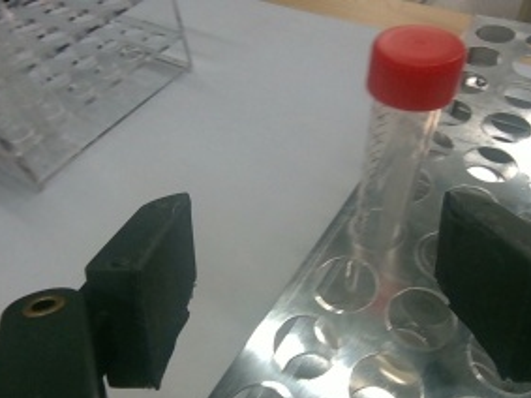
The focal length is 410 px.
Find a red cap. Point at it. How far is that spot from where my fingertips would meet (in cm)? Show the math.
Where the fingertips would meet: at (318, 249), depth: about 11.2 cm
Red cap: at (417, 57), depth: about 8.7 cm
Forward = object depth - fingertip depth = 8.7 - 11.2 = -2.5 cm
Right of the fingertips: about 1.9 cm
Down from the fingertips: about -4.2 cm
Total distance = sqrt(forward^2 + right^2 + down^2) = sqrt((-2.5)^2 + 1.9^2 + (-4.2)^2) = 5.2 cm
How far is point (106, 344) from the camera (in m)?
0.071
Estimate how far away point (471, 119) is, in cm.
16.6
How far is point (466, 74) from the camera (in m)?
0.185
